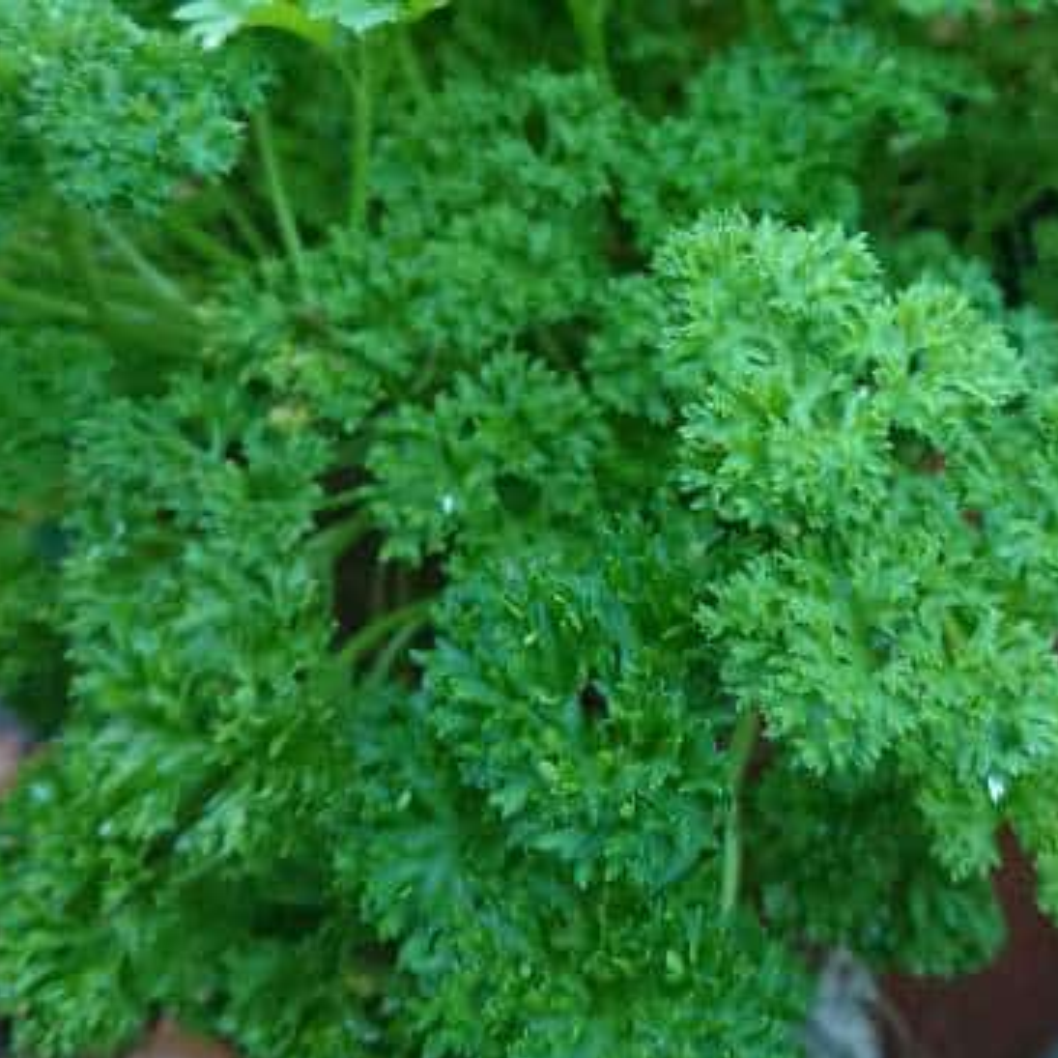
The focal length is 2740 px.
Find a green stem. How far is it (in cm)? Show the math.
Location: (734, 807)
Edges: (726, 917), (746, 711)
Size in the image = √((746 − 726)² + (917 − 711)²) = 207 px
Real size ≈ 4.0 cm
Depth = focal length × real size / size in the image = 2740 × 4.0 / 207 = 52.9 cm
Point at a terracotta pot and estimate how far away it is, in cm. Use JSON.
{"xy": [1042, 952], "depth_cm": 66.1}
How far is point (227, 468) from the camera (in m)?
0.55
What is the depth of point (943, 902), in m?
0.55
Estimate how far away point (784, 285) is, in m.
0.50
